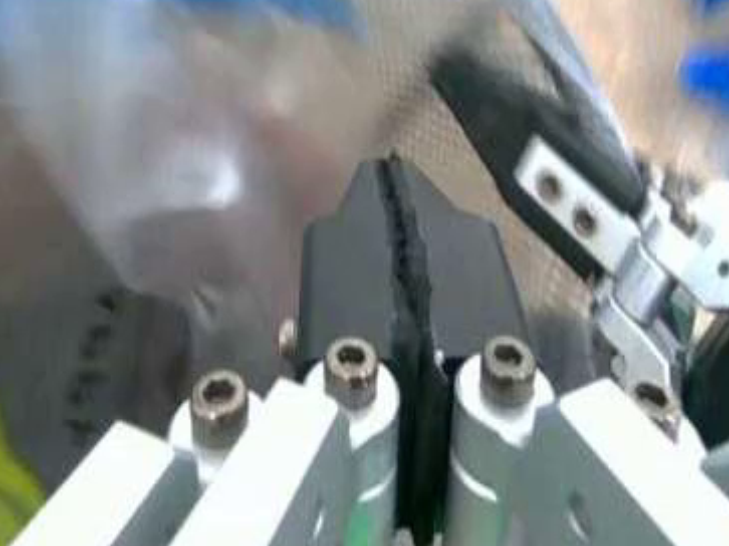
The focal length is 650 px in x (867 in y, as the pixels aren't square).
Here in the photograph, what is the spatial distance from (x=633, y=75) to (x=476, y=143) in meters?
0.578

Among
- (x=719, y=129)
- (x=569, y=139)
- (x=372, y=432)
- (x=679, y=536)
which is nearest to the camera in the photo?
(x=679, y=536)

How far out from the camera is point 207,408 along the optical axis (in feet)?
0.287

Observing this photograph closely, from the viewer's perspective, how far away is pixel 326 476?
0.078 meters

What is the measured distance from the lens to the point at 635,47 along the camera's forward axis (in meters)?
0.703

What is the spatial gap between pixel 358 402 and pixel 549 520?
2.6 centimetres

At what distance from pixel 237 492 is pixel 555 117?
13.0 centimetres

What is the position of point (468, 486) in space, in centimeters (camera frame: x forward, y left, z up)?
(9.2, -1.4, -2.2)

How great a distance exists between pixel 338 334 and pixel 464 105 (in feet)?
0.334

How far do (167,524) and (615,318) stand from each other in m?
0.119

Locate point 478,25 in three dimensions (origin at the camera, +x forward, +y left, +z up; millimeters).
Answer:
(176, -31, 51)

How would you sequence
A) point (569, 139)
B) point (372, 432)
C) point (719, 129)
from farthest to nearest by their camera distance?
point (719, 129) → point (569, 139) → point (372, 432)

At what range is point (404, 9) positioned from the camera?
0.585 feet

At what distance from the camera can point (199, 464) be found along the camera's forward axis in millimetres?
85

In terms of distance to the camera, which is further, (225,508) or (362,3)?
(362,3)

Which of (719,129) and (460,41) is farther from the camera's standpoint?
(719,129)

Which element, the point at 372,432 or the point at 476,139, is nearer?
the point at 372,432

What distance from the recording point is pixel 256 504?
6.8 cm

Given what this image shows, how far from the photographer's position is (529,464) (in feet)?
0.282

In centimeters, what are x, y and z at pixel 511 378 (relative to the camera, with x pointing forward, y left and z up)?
(8.8, -1.9, -1.0)

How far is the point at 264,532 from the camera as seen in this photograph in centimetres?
6.6

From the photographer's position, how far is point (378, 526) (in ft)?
0.313

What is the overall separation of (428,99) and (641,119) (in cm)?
55.2
